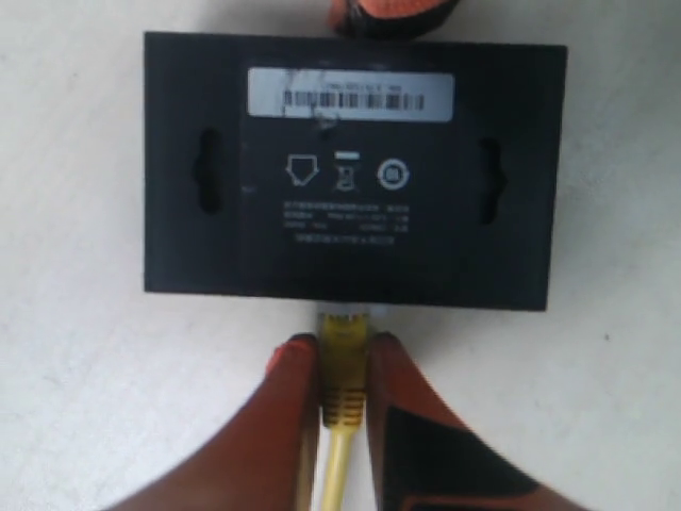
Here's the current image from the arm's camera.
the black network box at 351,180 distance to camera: 9.8 centimetres.
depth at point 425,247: 9.9 centimetres.
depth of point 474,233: 9.9 centimetres.
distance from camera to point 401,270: 9.9 centimetres.
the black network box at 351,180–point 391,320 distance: 4.6 centimetres.
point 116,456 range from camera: 13.3 centimetres.
